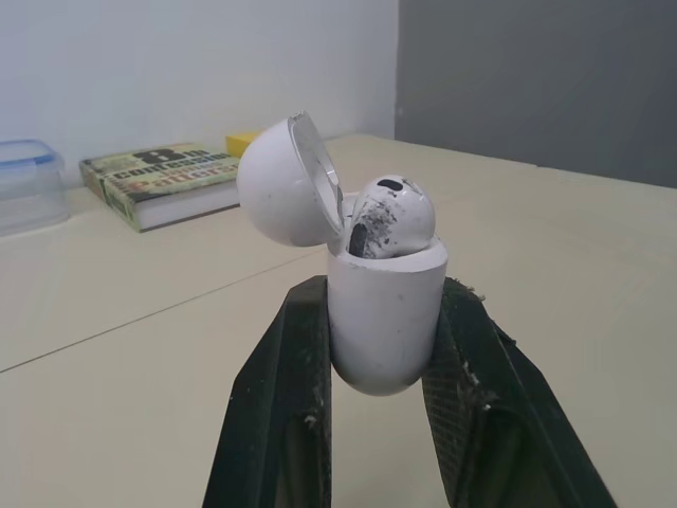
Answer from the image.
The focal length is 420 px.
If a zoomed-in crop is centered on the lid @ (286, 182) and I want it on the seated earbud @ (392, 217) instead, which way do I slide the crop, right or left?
right
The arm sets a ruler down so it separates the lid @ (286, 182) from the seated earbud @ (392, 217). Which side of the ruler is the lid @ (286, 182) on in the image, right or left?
left
